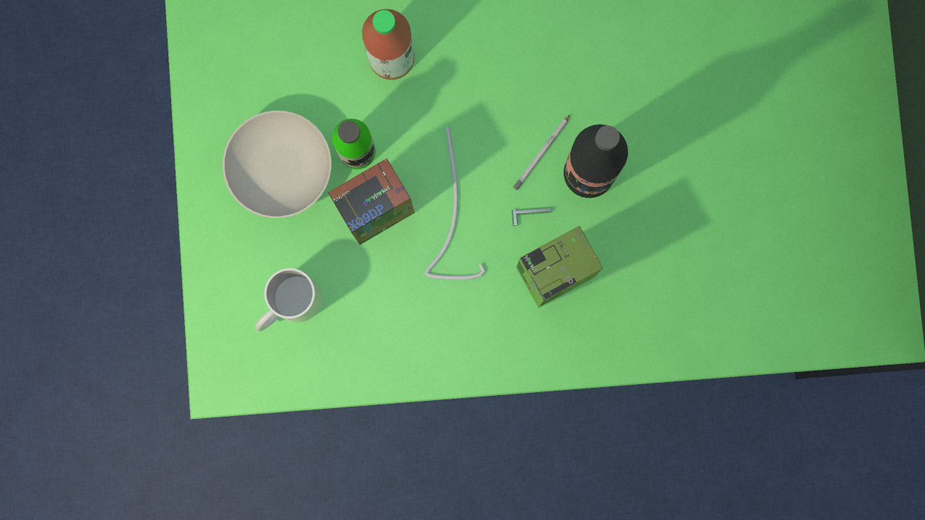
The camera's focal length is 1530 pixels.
The distance from the camera to the mug located at (290, 297) is 7 feet.
The distance between the camera and the pencil located at (540, 153) comes out to 7 feet.
The pencil located at (540, 153) and the bottle located at (388, 43) sit about 1 foot from each other.
The point at (887, 150) has a depth from the camera of 7 feet.
